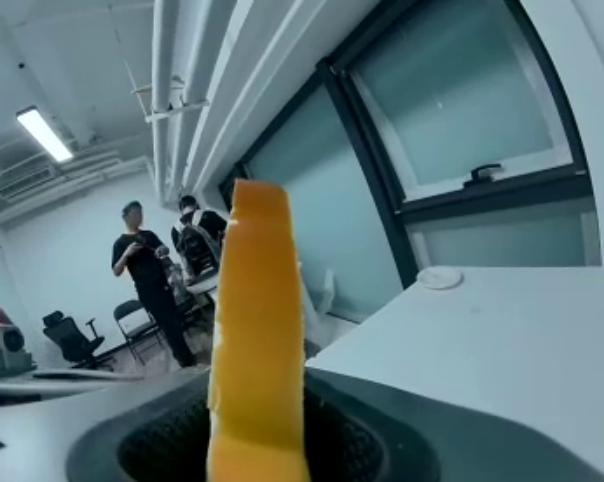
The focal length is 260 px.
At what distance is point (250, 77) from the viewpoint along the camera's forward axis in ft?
4.61

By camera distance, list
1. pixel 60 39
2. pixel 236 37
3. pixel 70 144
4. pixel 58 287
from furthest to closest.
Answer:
pixel 58 287 > pixel 70 144 > pixel 60 39 > pixel 236 37

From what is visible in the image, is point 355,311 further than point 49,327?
No

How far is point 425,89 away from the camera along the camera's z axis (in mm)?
995

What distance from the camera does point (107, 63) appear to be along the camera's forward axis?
6.412ft

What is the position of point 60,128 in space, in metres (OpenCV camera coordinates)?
(-3.000, -1.484, 2.351)

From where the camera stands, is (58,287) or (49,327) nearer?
(49,327)

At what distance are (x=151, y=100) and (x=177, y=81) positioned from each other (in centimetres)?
24.3

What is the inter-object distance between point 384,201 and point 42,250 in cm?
497.9

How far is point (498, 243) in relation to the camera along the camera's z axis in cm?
102.0

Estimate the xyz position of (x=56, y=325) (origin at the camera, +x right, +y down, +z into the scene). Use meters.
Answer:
(-3.683, 1.319, 2.863)

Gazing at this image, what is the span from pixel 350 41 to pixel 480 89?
0.62 metres

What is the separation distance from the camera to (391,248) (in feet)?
4.64

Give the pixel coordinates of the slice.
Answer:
[253, 395]

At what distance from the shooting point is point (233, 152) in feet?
7.43

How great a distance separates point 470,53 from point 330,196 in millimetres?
1192

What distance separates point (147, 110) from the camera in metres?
1.37

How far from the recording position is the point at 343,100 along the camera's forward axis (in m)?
1.25
